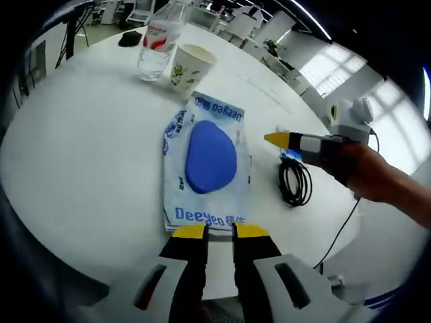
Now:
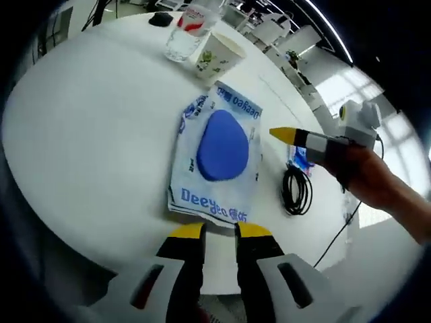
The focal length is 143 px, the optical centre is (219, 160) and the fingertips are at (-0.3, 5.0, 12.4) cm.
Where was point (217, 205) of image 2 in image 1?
[213, 215]
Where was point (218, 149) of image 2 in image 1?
[205, 161]
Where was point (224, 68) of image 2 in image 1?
[197, 78]
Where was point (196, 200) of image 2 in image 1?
[191, 216]
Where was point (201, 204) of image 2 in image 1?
[195, 219]
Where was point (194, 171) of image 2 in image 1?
[184, 188]
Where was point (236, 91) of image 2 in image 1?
[214, 98]
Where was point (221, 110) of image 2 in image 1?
[202, 120]
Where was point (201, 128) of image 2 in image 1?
[185, 144]
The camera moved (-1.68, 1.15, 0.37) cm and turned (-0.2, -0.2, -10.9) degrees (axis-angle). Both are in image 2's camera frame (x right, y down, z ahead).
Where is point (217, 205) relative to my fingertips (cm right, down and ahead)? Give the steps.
Match in image 1: (213, 215)
Lens distortion: too large to triangulate
Depth ≈ 14.9 cm
Right of the camera = (x − centre x) × depth ÷ focal length = (217 − 219) × 14.9 ÷ 143 = -0.2 cm
Down from the camera = (y − centre y) × depth ÷ focal length = (205 − 160) × 14.9 ÷ 143 = 4.7 cm
Offset = (right, down, depth) − fingertips = (-0.2, 4.7, 14.9) − (-0.3, 5.0, 12.4) = (0.1, -0.3, 2.5) cm
If I closed now, would that point be between the fingertips? no
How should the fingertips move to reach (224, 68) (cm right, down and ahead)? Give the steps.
Match in image 1: (197, 78)
Lens distortion: too large to triangulate
Depth ≈ 20.2 cm
Right of the camera ≈ 0.8 cm
Down from the camera ≈ -15.4 cm
Offset = (right, down, depth) − fingertips = (0.8, -15.4, 20.2) − (-0.3, 5.0, 12.4) = (1.1, -20.4, 7.8) cm
If I closed now, would that point be between the fingertips? no
